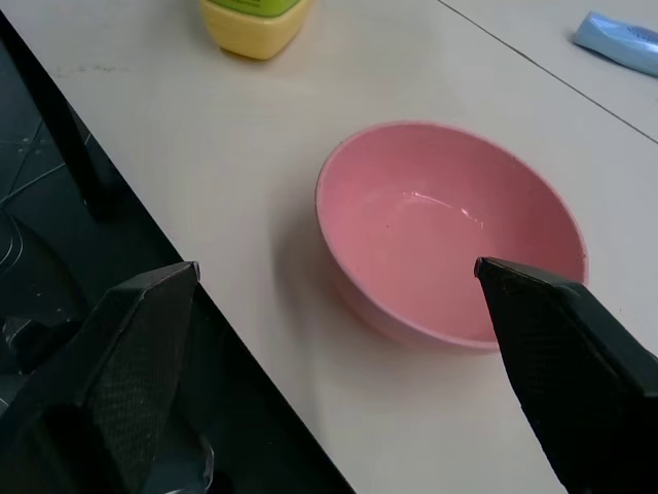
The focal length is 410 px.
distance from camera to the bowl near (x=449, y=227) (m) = 0.25
